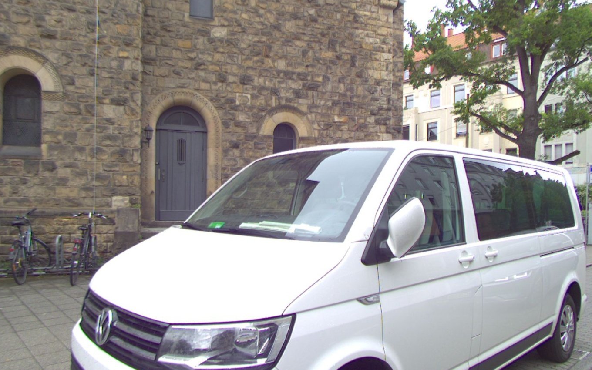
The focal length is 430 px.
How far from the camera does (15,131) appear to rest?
8.52 meters

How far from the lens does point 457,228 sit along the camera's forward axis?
2933mm

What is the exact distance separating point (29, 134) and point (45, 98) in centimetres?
83

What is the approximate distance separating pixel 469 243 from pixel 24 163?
8.36 meters

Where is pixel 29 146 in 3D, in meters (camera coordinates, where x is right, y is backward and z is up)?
(-5.37, -8.52, 0.74)

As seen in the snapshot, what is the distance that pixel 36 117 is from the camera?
864 centimetres

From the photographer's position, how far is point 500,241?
3206mm

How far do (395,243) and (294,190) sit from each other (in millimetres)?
1226

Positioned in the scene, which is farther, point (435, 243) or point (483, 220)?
point (483, 220)

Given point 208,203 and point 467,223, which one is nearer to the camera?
point 467,223

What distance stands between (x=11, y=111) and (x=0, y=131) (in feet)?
1.49

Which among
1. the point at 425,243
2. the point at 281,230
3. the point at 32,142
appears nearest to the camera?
the point at 281,230

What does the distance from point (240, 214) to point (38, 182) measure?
6.76 meters

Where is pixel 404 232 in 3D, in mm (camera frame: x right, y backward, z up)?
(707, -2845, -302)

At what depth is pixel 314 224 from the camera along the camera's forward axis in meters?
2.34

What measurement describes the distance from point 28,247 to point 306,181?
5.98m

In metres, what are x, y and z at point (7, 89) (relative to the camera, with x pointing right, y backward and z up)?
(-5.82, -8.55, 1.84)

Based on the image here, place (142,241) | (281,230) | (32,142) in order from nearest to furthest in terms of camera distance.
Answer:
(281,230) < (142,241) < (32,142)

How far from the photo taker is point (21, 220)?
702 cm

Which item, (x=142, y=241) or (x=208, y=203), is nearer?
(x=142, y=241)

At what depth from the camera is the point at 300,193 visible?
12.7 feet

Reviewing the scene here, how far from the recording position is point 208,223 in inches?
111

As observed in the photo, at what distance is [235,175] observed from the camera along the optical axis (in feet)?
11.7
